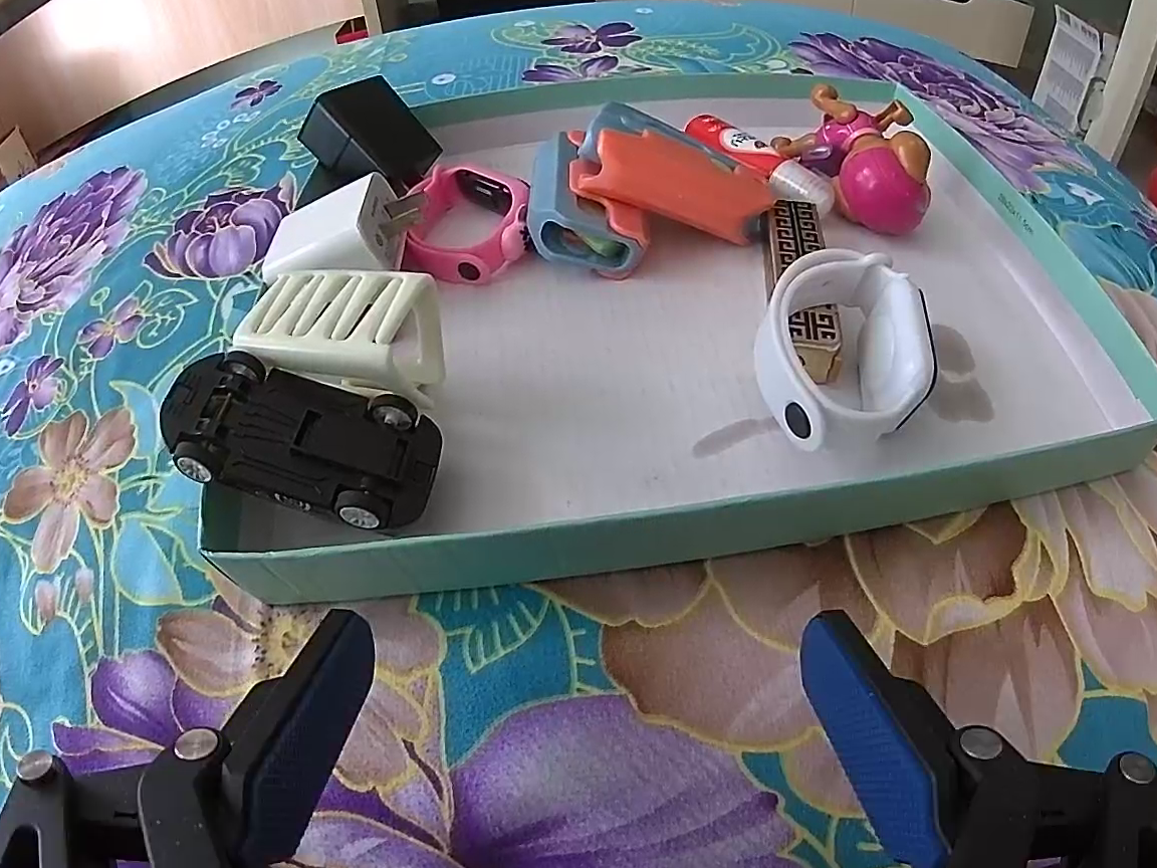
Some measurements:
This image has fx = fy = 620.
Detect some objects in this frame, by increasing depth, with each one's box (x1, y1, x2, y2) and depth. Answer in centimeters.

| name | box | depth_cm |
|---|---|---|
| black toy car | [160, 352, 442, 530] | 14.0 |
| white smart watch | [754, 248, 937, 450] | 14.9 |
| white power adapter | [261, 173, 427, 281] | 17.8 |
| orange plastic toy | [570, 129, 775, 245] | 18.8 |
| pink doll | [772, 84, 931, 235] | 19.4 |
| black cube | [299, 76, 442, 194] | 21.8 |
| pink wristband | [404, 164, 529, 284] | 21.8 |

